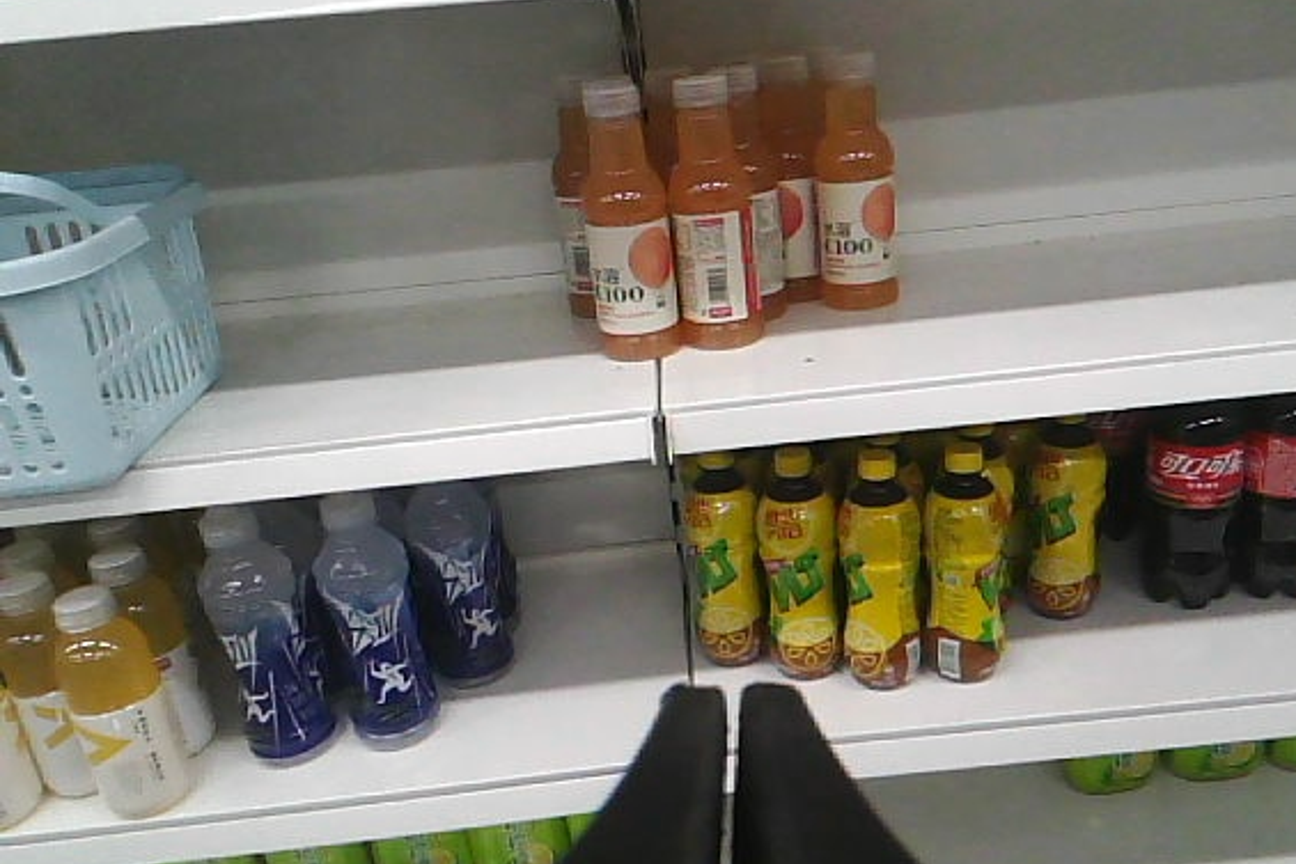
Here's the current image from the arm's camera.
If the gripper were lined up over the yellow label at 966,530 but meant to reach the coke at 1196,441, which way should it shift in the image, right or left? right
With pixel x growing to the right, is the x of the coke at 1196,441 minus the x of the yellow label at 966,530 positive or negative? positive
